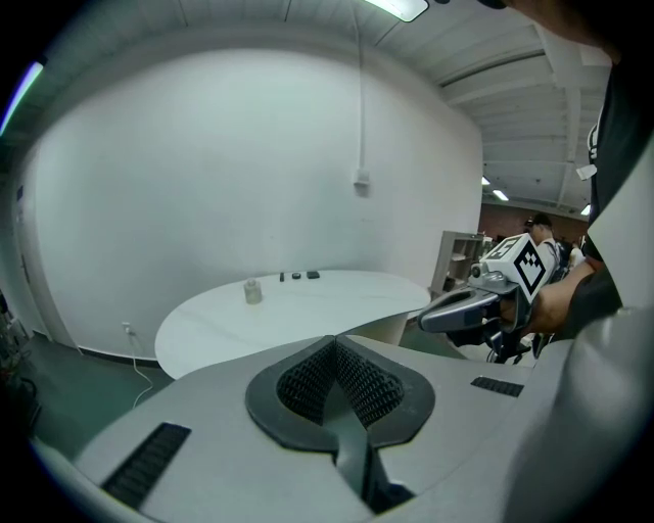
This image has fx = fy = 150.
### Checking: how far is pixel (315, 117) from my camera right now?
27.1 inches

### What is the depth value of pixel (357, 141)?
31.9 inches

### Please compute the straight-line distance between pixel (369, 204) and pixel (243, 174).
30.2 inches

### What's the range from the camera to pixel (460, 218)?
55.4 inches

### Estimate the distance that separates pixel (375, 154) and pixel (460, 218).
51.8 inches

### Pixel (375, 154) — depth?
34.4 inches

